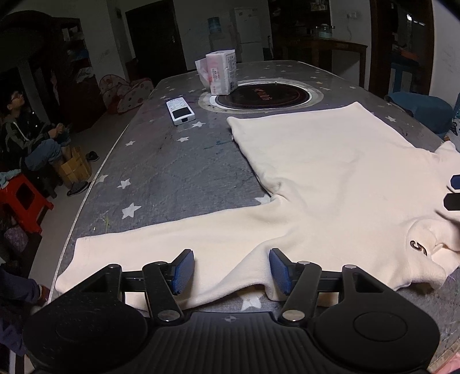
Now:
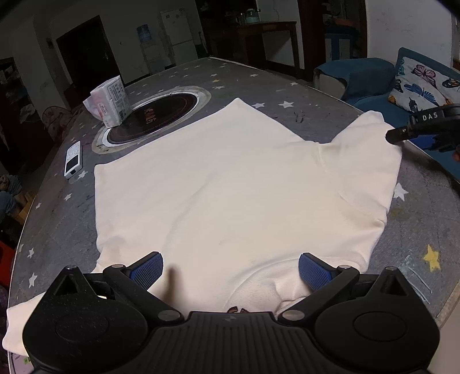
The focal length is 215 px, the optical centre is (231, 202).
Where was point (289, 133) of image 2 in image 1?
[404, 140]
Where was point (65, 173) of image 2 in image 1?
[174, 119]
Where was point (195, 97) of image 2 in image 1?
[305, 91]
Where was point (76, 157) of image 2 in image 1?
[185, 108]
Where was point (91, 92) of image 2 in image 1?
[207, 55]
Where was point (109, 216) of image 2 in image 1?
[266, 160]
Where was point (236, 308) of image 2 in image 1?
[412, 240]
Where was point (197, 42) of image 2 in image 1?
[265, 45]
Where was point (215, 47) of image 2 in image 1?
[286, 53]
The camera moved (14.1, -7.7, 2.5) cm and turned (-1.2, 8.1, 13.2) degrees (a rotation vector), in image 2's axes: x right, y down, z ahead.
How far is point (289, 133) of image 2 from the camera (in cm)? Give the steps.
Same point in image 1: (404, 140)
Lens distortion: too large to triangulate
Depth ≈ 26.8 cm
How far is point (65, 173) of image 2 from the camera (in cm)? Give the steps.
Same point in image 1: (174, 119)
Lens distortion: too large to triangulate
Depth ≈ 34.1 cm
